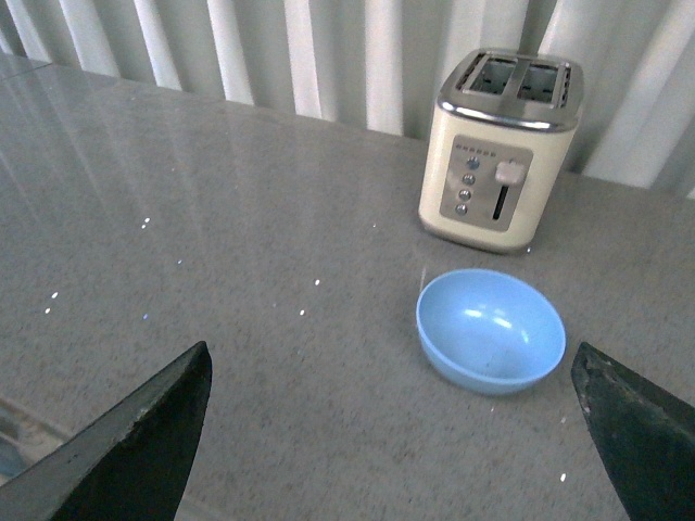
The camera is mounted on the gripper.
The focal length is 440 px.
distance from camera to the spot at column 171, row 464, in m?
Approximately 0.081 m
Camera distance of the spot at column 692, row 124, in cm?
Approximately 60.4 cm
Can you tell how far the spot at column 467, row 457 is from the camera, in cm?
Approximately 35.5 cm
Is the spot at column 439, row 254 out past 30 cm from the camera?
Yes
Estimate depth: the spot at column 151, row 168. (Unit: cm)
Approximately 70.7 cm
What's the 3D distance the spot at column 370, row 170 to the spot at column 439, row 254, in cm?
Approximately 22.6 cm
